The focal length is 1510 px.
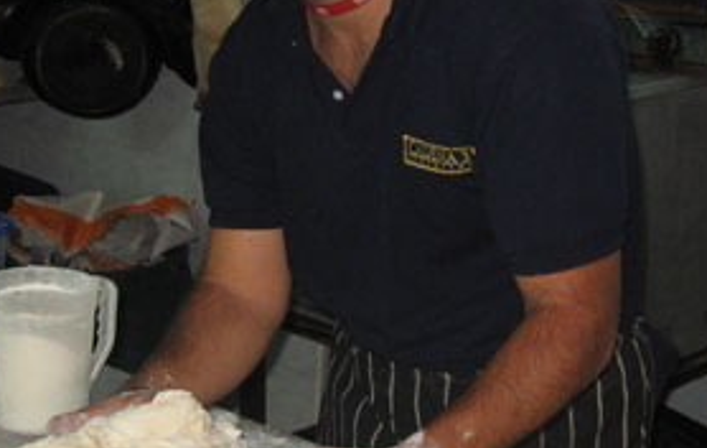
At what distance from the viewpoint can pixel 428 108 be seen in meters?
1.77

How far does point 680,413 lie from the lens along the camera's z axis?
11.8 feet

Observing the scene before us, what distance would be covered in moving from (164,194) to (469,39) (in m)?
2.46

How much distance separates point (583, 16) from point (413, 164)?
10.4 inches

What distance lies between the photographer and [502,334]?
188 cm

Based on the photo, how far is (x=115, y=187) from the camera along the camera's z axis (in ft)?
13.8

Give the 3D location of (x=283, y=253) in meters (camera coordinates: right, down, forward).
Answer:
(-0.09, 0.04, 2.01)

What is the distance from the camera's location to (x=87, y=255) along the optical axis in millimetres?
3679

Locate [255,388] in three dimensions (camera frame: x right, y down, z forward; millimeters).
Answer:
(-222, 370, 3436)

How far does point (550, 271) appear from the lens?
1.67 meters

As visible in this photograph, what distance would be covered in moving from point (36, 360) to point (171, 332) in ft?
0.65

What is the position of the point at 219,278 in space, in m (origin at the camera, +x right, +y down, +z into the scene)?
(-0.18, 0.07, 2.00)

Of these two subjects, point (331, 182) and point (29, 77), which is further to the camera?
point (29, 77)

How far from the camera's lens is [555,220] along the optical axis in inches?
65.4

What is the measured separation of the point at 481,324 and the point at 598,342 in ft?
0.67

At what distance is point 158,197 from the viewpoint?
12.7ft

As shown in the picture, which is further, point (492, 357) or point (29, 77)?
point (29, 77)

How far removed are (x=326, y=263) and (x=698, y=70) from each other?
4.35ft

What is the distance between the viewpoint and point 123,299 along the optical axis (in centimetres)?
366

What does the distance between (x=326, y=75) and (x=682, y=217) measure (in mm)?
1402
